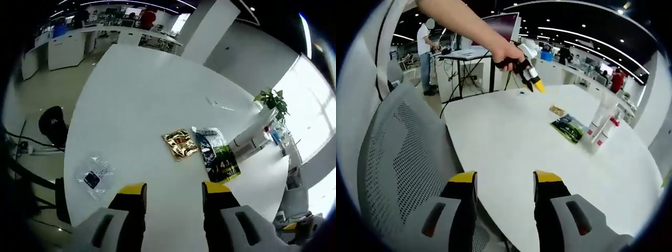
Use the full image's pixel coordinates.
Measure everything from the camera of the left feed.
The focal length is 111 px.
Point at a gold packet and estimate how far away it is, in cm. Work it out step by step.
Location: (179, 144)
Opposite edges: (173, 132), (188, 155)
Apparent size = √((188 − 173)² + (155 − 132)²) = 27 px
Actual size ≈ 6.0 cm
Depth = focal length × actual size / apparent size = 111 × 6.0 / 27 = 24.7 cm
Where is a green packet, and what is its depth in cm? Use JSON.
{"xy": [218, 156], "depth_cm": 25.1}
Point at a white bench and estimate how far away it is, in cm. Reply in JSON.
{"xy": [136, 105], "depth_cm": 24.6}
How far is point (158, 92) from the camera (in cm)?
30.9
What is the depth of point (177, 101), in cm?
31.7
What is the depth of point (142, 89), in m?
0.289
